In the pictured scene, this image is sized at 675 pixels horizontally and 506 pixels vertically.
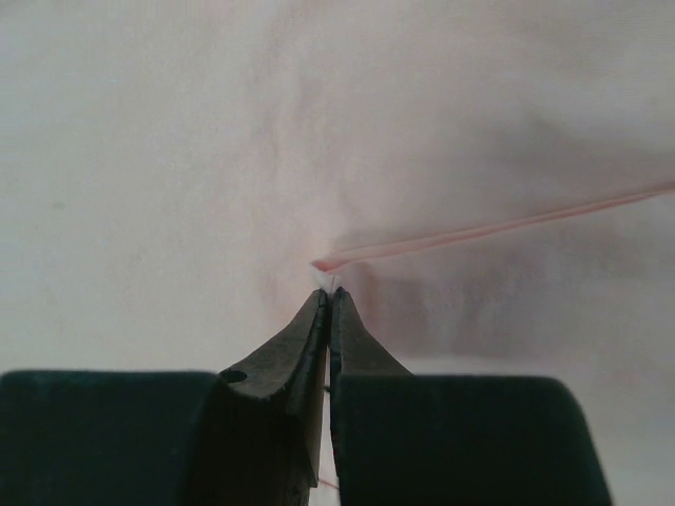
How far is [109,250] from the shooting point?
0.583 ft

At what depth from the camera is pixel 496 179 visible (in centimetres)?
15.7

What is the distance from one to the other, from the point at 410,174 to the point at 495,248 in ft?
0.145

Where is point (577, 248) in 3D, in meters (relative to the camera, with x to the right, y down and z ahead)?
(0.090, -0.001, 0.160)

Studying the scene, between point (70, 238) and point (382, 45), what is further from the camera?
point (70, 238)

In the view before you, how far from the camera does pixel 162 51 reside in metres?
0.158

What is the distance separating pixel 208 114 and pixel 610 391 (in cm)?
20.0

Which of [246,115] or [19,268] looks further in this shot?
[19,268]

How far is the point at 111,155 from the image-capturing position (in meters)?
0.169

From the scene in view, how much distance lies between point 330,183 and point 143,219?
0.081 m

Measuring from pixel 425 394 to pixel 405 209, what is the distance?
134mm

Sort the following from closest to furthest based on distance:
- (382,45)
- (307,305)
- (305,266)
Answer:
(307,305) < (382,45) < (305,266)

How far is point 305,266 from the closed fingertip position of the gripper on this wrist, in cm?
2.8

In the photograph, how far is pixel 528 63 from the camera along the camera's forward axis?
147 millimetres

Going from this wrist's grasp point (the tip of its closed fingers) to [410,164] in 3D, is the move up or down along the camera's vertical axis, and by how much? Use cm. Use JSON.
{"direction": "up", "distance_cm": 5.1}

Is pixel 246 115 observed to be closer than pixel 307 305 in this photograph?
No

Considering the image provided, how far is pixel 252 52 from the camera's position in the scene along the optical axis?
15.5 centimetres

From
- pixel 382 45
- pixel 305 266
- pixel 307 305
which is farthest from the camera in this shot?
pixel 305 266

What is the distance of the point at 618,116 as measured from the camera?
0.149m

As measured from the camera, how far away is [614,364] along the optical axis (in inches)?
6.66

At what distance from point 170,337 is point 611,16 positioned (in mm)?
212

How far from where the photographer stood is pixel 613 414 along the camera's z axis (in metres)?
0.174

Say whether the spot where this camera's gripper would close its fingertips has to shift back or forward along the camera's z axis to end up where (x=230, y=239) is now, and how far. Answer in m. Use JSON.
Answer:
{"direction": "forward", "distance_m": 0.023}

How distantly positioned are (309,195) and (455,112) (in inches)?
2.50

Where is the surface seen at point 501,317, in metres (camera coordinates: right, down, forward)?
(0.064, 0.027, 0.169)

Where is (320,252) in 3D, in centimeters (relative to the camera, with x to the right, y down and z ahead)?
(-1.1, 0.1, 17.0)

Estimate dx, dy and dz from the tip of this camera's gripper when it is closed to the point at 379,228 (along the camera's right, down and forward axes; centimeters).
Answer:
(1.9, -2.8, 1.6)
